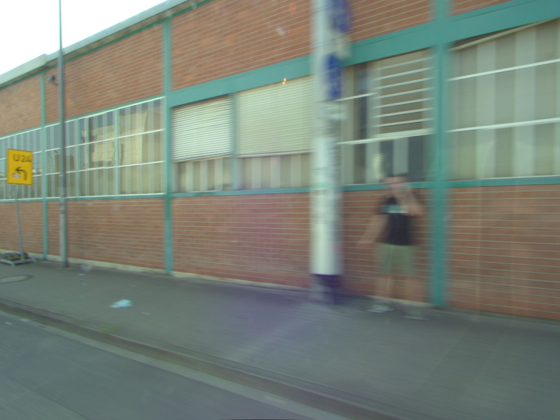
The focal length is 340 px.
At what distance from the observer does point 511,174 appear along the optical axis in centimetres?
441

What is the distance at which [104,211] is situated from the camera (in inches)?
317

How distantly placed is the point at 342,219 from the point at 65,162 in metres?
7.13

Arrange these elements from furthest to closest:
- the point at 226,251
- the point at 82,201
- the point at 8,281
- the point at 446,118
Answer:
1. the point at 82,201
2. the point at 8,281
3. the point at 226,251
4. the point at 446,118

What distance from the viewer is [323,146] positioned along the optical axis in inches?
186

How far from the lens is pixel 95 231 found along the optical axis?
826cm

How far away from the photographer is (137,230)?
749 cm

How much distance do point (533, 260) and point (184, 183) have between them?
5.89 m

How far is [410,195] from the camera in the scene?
432 cm

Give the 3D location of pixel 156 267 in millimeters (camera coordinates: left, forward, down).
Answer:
(2655, 7181, 1179)

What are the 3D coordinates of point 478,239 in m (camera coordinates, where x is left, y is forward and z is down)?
(-2.42, 4.36, 0.35)

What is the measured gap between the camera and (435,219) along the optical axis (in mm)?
4584

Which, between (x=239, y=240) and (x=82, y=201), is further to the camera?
(x=82, y=201)

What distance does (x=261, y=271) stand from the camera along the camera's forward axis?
588 cm

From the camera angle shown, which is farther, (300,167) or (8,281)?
(8,281)

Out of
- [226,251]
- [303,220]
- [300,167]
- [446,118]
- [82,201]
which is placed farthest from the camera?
[82,201]

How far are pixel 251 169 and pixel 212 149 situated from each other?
0.88 metres

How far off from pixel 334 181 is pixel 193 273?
350 centimetres

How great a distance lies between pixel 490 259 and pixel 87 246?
8.50 m

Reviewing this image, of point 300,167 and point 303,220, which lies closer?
point 303,220

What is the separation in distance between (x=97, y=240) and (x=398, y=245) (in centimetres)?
713

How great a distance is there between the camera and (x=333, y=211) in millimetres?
4718

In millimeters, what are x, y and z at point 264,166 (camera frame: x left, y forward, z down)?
(285, 6198, -750)
